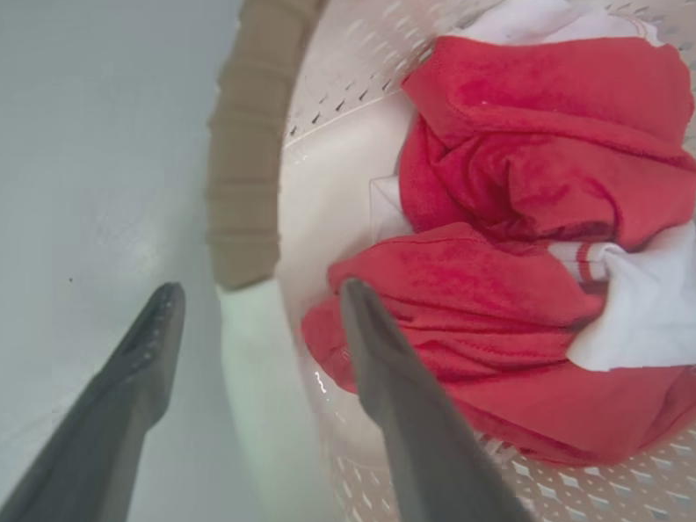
Work out how far the point at [186, 516] is from the camera's viewpoint.
[A] 45.6 cm
[B] 85.5 cm
[C] 24.3 cm
Answer: C
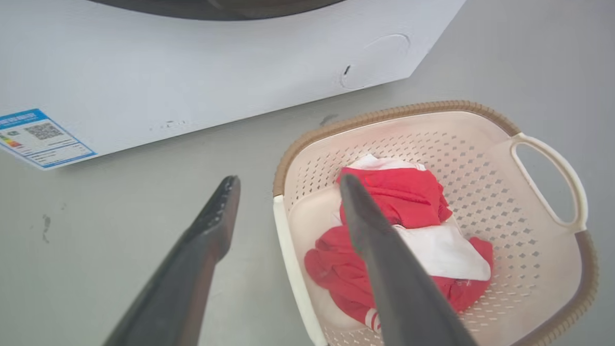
Work out how far the point at [385, 121] is from the camera's viewpoint.
[A] 29.7 cm
[B] 62.9 cm
[C] 132.9 cm
Answer: A
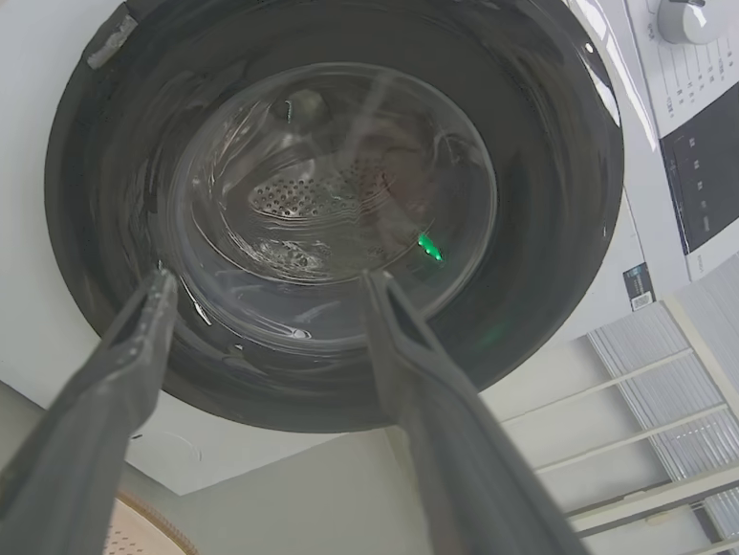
Work out how far the point at [459, 330] is from the camera's viewpoint.
[A] 92.3 cm
[B] 163.6 cm
[C] 289.9 cm
[D] 52.1 cm
Answer: D
